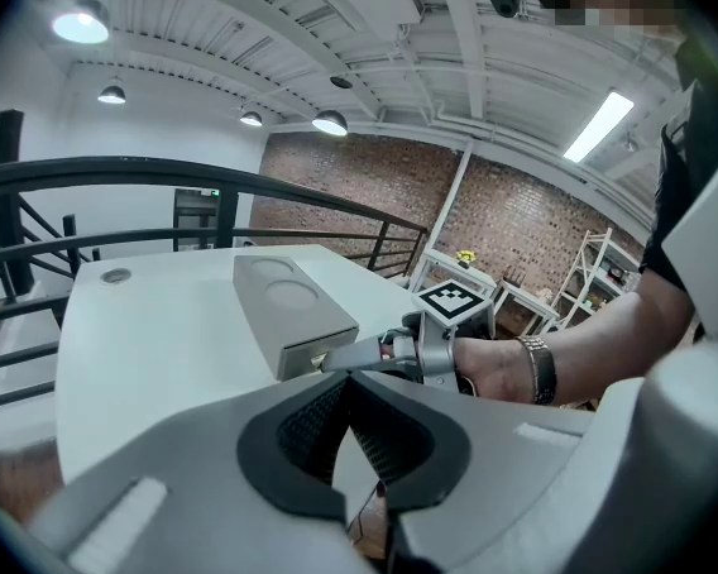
- Could you estimate how far the point at x=469, y=226 is from the camera? In m, please.
- 2.56 m
- Could you tell me how far apart the point at x=250, y=334 and the point at x=491, y=229 really are? In m, please.
- 3.14 m
- Estimate the camera's range to the point at x=250, y=334. In m, please.
- 0.26 m
- Of the point at x=349, y=237 and the point at x=511, y=163, which is a longer way from the camera?
- The point at x=511, y=163
- Can you measure the point at x=322, y=417 to the point at x=511, y=163? In m, please.
- 3.44 m
- camera to the point at x=360, y=147 distance pls
In m, please.
- 3.18 m
